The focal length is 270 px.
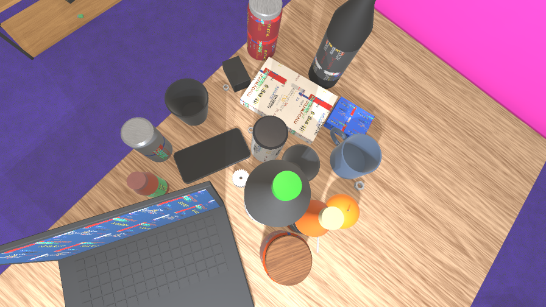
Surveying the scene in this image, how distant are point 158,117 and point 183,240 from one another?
105.6 cm

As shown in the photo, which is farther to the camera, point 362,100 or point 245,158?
point 362,100

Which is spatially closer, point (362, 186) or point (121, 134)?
point (121, 134)

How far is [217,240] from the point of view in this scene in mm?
532

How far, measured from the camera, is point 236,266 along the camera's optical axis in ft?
1.72

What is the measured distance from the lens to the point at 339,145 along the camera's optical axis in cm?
56.9

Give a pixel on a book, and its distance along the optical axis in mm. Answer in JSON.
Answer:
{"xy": [289, 99], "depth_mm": 609}

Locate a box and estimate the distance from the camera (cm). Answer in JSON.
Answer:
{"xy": [348, 118], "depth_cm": 60.9}

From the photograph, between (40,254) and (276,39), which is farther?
(276,39)

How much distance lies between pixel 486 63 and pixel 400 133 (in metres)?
0.28

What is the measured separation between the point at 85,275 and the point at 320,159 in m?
0.52

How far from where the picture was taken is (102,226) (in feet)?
1.23

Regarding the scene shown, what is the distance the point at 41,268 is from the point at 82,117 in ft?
3.65

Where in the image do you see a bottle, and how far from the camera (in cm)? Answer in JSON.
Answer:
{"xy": [147, 184], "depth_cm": 45.4}

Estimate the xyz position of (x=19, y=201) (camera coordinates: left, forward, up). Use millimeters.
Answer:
(1194, 1251, -226)

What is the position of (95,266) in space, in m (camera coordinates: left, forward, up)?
(0.333, 0.498, -0.212)

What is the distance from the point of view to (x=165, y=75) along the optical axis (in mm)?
1478

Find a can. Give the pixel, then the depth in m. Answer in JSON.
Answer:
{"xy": [146, 139], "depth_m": 0.444}

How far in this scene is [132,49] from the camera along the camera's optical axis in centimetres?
149.3

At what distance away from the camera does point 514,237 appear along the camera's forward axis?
1469 millimetres

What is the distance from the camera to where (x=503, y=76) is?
2.139ft
